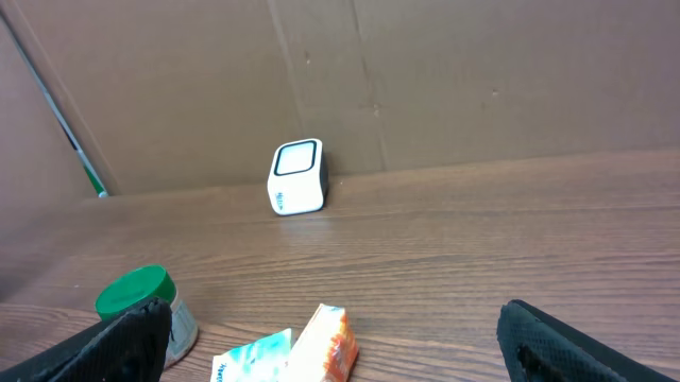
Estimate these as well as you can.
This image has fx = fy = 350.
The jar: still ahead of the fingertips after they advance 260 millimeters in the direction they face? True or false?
false
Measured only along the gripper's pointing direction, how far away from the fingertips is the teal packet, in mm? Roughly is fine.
~124 millimeters
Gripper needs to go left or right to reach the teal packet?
left
